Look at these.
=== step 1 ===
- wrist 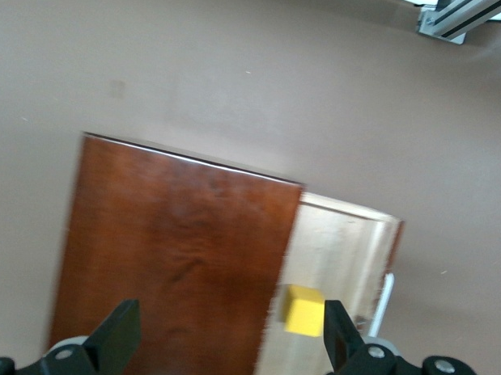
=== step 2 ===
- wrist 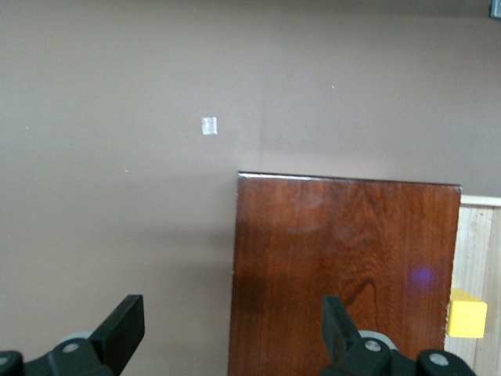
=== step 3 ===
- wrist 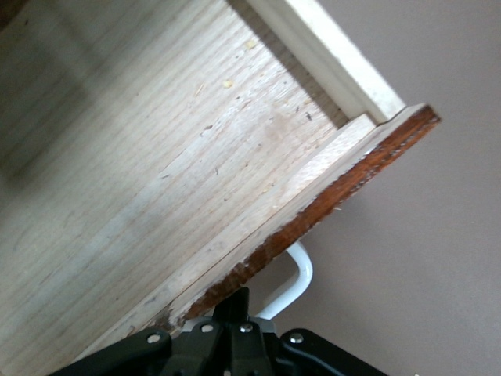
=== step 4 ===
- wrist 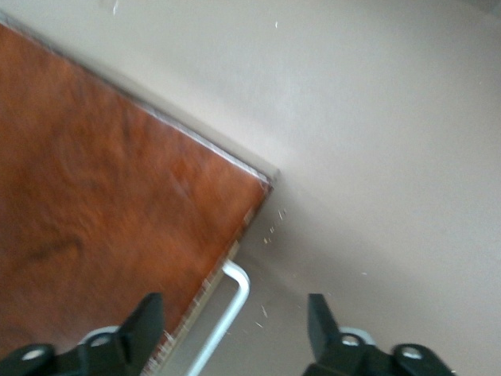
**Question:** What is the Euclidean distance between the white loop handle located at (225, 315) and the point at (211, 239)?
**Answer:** The vector from the white loop handle located at (225, 315) to the point at (211, 239) has a length of 10.7 inches.

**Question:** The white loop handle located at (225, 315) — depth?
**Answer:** The z-distance from the camera to the white loop handle located at (225, 315) is 17.6 inches.

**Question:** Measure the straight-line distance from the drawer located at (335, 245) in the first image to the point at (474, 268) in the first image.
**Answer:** Straight-line distance, the drawer located at (335, 245) in the first image to the point at (474, 268) in the first image: 13.7 inches.

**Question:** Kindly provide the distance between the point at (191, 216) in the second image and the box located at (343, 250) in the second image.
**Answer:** distance from the point at (191, 216) in the second image to the box located at (343, 250) in the second image is roughly 11.5 inches

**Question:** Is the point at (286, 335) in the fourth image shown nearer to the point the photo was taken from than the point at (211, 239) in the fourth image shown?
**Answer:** nope

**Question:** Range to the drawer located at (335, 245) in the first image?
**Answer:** The drawer located at (335, 245) in the first image sits 18.4 inches from the camera.

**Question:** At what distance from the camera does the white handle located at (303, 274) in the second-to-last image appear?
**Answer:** The white handle located at (303, 274) in the second-to-last image appears at a camera distance of 7.1 inches.

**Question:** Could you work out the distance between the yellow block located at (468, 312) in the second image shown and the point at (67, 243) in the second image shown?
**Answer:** The 3D distance between the yellow block located at (468, 312) in the second image shown and the point at (67, 243) in the second image shown comes to 25.2 inches.

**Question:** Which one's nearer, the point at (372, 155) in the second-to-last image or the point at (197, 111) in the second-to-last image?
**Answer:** Between the point at (372, 155) in the second-to-last image and the point at (197, 111) in the second-to-last image, the one closer to the camera is the point at (372, 155) in the second-to-last image.

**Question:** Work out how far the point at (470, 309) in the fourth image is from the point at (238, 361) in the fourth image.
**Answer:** Between the point at (470, 309) in the fourth image and the point at (238, 361) in the fourth image, the distance is 13.2 inches.

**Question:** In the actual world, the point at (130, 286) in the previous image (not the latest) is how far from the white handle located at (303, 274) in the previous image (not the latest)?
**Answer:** The distance from the point at (130, 286) in the previous image (not the latest) to the white handle located at (303, 274) in the previous image (not the latest) is 4.7 inches.

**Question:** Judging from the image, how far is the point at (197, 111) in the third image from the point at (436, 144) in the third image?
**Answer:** Between the point at (197, 111) in the third image and the point at (436, 144) in the third image, the distance is 9.1 inches.

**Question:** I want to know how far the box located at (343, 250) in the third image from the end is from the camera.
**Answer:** The depth of the box located at (343, 250) in the third image from the end is 13.6 inches.

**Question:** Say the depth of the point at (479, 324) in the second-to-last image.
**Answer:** The distance from the camera to the point at (479, 324) in the second-to-last image is 11.6 inches.

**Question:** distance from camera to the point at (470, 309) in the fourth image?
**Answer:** Relative to the camera, the point at (470, 309) in the fourth image sits at a depth of 16.2 inches.

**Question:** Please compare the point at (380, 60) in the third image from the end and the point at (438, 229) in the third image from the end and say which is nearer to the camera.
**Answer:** The nearer to the camera, of the point at (380, 60) in the third image from the end and the point at (438, 229) in the third image from the end, is the point at (438, 229) in the third image from the end.

